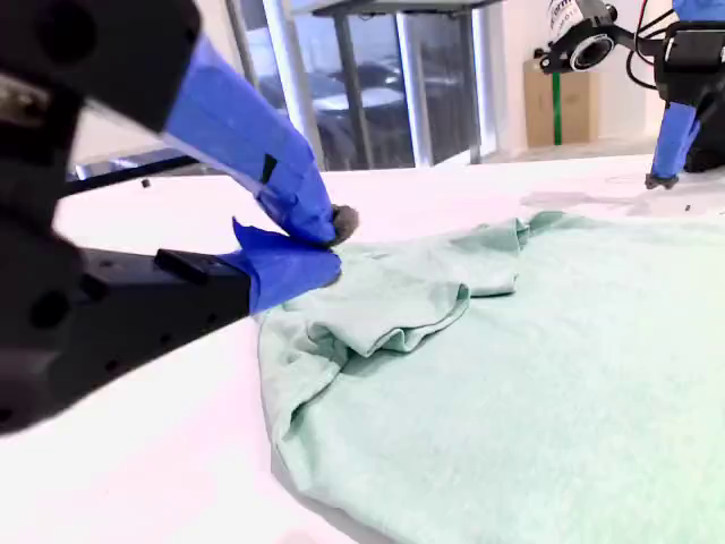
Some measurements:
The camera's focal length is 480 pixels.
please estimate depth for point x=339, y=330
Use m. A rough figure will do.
About 0.17 m

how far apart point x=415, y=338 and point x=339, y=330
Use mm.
About 27 mm

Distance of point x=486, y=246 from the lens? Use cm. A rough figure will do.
About 24 cm

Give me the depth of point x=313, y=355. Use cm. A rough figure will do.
About 17 cm

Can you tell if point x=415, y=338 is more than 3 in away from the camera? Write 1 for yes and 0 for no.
1

